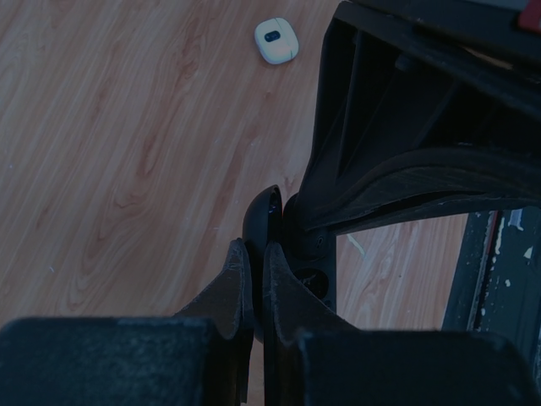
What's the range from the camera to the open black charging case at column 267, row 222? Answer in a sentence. I'd say 14.6 cm.
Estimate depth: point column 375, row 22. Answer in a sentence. Its depth is about 9.3 cm.
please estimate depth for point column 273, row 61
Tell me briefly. Looks like 43.1 cm.
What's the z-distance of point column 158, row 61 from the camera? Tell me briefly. Estimated at 43.3 cm.
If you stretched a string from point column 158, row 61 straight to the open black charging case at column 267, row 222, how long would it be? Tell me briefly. 36.2 cm
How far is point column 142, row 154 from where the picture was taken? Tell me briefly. Somewhere near 40.8 cm.
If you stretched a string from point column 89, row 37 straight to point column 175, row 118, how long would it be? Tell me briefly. About 15.1 cm apart.
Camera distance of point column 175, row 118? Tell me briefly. Looks like 42.0 cm.
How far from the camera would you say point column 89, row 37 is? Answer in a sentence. It's roughly 43.4 cm from the lens.
